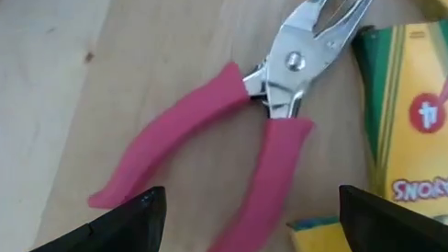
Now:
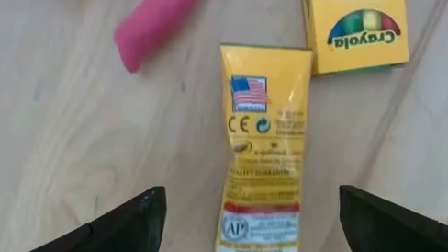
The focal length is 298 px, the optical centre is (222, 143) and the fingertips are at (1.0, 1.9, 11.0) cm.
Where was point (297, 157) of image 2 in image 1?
out of view
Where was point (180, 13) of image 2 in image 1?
[269, 224]
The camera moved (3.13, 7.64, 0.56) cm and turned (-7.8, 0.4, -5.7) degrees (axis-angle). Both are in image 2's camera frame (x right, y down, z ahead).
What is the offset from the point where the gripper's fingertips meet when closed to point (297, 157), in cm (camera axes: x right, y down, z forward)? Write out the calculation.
In image 1: out of view, so can't triangulate
Depth ≈ 12.3 cm
Right of the camera = (x - centre x) × depth / focal length = (297 - 222) × 12.3 / 298 = 3.1 cm
Down from the camera = (y - centre y) × depth / focal length = (157 - 143) × 12.3 / 298 = 0.6 cm
Offset = (right, down, depth) - fingertips = (3.1, 0.6, 12.3) - (1.0, 1.9, 11.0) = (2.1, -1.3, 1.3) cm
Would closing now pinch that exact spot? no
